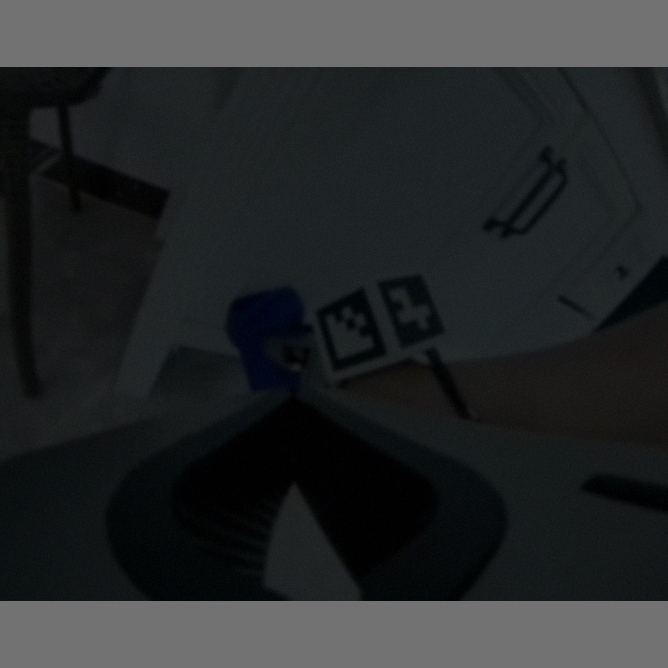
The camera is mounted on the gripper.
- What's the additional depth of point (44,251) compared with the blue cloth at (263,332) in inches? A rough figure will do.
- 5 inches
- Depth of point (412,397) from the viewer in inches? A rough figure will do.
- 10 inches
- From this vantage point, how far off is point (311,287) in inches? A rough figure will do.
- 15 inches
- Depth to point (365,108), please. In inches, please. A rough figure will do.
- 9 inches
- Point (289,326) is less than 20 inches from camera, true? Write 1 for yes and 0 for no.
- 1
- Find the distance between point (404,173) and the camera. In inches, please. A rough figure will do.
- 11 inches
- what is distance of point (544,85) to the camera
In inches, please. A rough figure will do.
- 9 inches
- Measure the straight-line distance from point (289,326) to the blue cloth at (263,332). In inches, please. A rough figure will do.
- 1 inch
